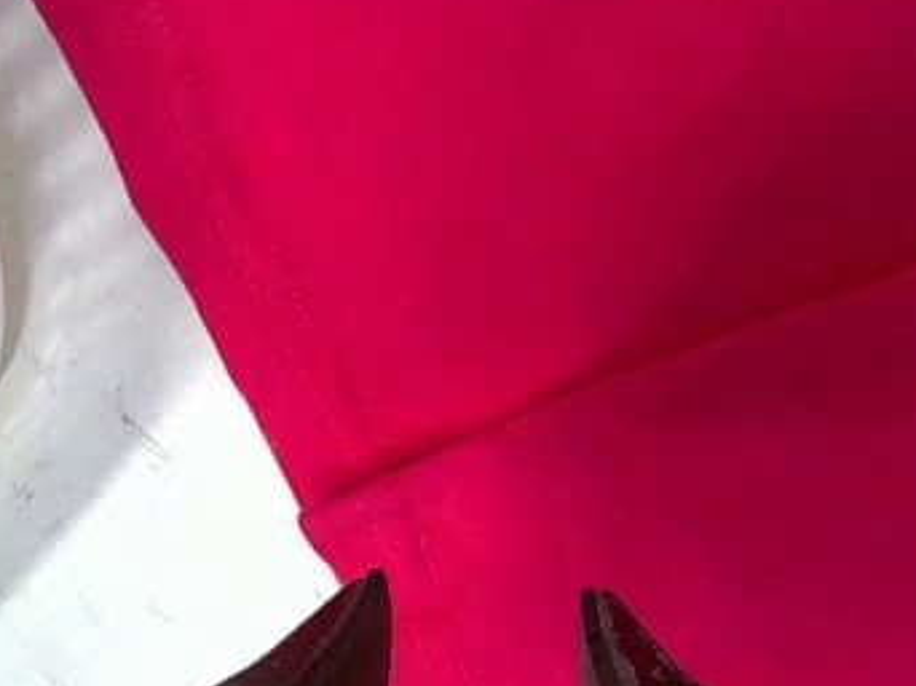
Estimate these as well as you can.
> What's the camera depth reading for the crimson cloth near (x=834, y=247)?
Roughly 16.6 cm.
> How far left or right should I steer the arm to line up with the crimson cloth?
Right 5.5 cm.
